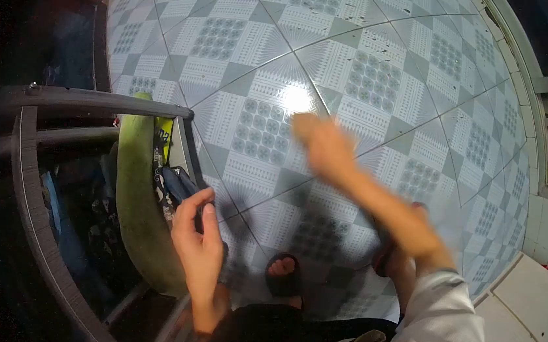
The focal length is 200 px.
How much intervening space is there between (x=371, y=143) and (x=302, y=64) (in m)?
0.257

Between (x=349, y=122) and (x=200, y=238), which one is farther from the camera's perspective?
(x=349, y=122)

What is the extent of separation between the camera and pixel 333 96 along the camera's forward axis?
17.44 inches

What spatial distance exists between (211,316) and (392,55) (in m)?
0.701

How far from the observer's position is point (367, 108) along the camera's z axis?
0.435m

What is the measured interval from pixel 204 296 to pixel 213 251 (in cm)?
8.1

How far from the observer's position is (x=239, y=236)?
20.88 inches

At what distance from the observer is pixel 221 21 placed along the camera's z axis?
0.446 metres

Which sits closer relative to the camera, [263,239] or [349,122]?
[349,122]

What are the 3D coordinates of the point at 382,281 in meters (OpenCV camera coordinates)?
(0.333, 0.349, 0.495)

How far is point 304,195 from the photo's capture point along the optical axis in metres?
0.490

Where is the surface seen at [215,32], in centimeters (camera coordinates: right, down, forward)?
(-17.5, -39.0, 45.3)

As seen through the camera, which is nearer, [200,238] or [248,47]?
[200,238]

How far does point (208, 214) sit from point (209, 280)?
9.0 cm

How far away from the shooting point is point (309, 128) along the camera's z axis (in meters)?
0.351

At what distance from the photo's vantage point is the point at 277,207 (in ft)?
1.644

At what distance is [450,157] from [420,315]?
1.621ft

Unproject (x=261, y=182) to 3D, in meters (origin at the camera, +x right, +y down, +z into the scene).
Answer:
(-0.031, 0.029, 0.498)

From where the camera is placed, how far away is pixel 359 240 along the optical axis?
19.14 inches

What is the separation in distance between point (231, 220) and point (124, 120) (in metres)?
0.370

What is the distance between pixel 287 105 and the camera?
46.1cm
